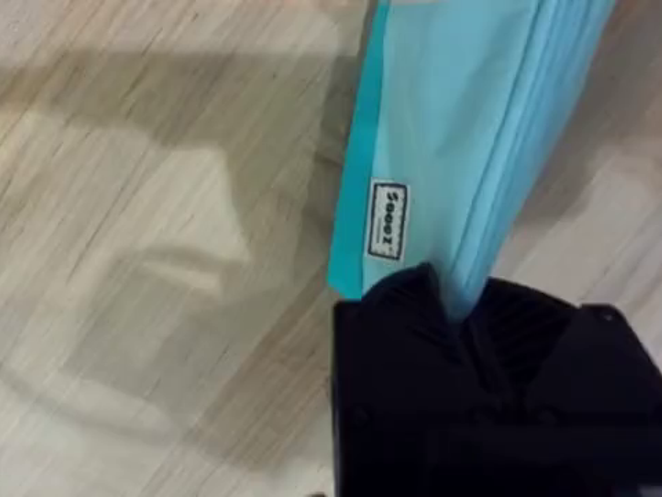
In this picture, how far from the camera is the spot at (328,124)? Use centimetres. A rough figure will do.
24
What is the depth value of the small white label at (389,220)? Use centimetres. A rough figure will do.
20
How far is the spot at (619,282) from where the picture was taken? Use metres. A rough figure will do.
0.30
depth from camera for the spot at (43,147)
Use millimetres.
216
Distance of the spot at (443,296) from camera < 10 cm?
no
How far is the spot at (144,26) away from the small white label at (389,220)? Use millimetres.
135
